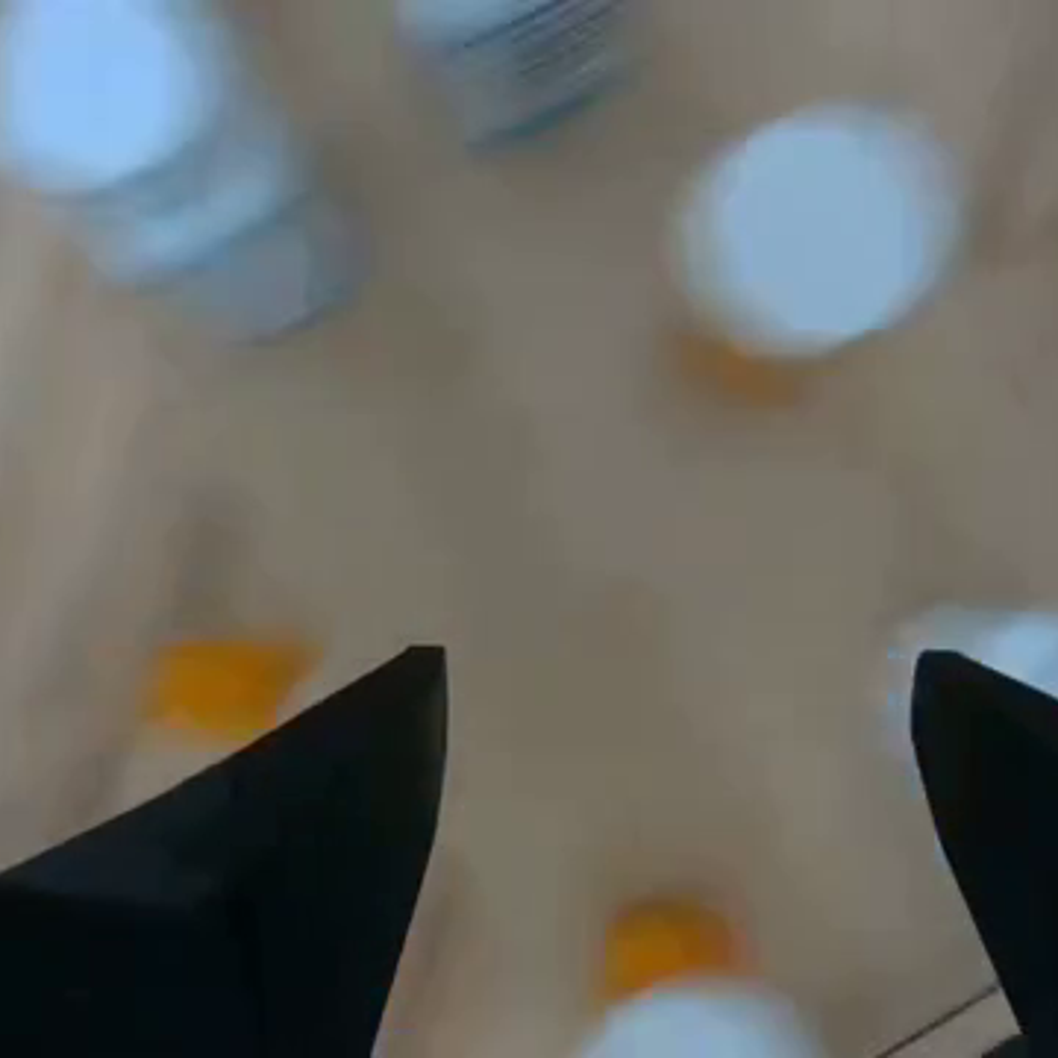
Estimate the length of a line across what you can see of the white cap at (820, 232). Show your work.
Physical span ~ 4.3 cm
Edge pixels: (774, 125), (864, 332)
Span in the image = sqrt((864 - 774)**2 + (332 - 125)**2) = 226 px
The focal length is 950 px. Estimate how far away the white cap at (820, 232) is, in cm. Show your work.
Depth = focal length * physical span / span in the image = 950 * 4.3 / 226 = 18.1 cm
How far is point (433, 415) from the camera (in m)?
0.246
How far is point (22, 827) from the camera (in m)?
0.383
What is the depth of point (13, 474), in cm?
38.9
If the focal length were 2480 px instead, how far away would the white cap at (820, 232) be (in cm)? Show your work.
Depth = focal length * physical span / span in the image = 2480 * 4.3 / 226 = 47.2 cm
